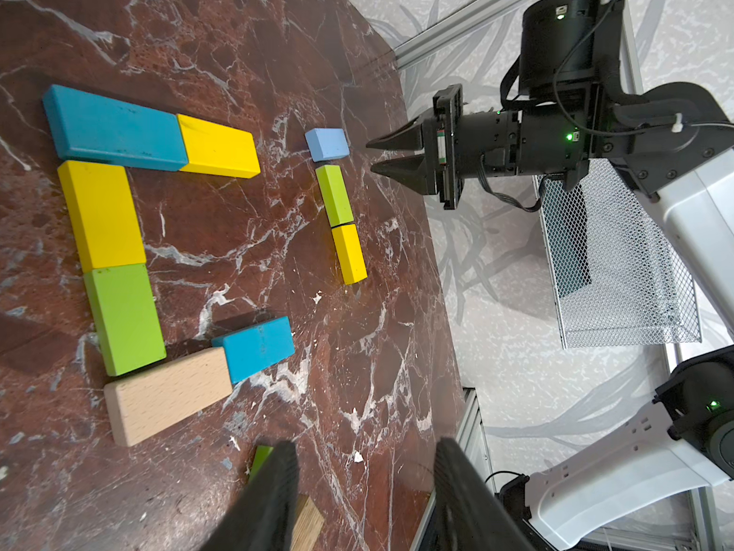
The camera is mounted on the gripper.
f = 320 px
> depth check: point (216, 101) vs point (711, 481), which is farther
Checking point (216, 101) against point (711, 481), the farther from the camera turns out to be point (711, 481).
> Judging from the image, how far is point (615, 45) from point (711, 481)?
Measured in 3D, the distance from point (615, 45) to point (711, 481) is 36.8 cm.
> How far is it from point (708, 79) over to point (581, 467)?
The actual distance between point (708, 79) and point (581, 467) is close to 59.8 cm.
> Depth of point (708, 79) from the viewer?
From where the picture was taken, point (708, 79) is about 50.5 cm away.
> For this photo, is point (443, 268) or point (227, 462) closer to the camera?
From the camera's viewpoint, the closer of point (443, 268) and point (227, 462) is point (227, 462).
> does point (581, 467) sit closer to the lens than point (615, 45) does
no
